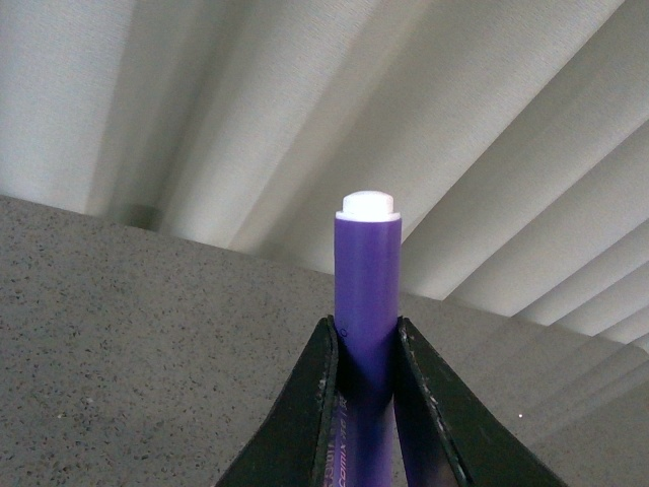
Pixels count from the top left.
- In terms of depth, which comes first from the camera: the surface at x=37, y=361 or the surface at x=526, y=83?
- the surface at x=37, y=361
- Depth of the surface at x=429, y=322 from the viewer? Roughly is fine.
- 51 cm
- How far away does the surface at x=166, y=296 sit from the point where this was shot? Roughly is fine.
- 32 cm
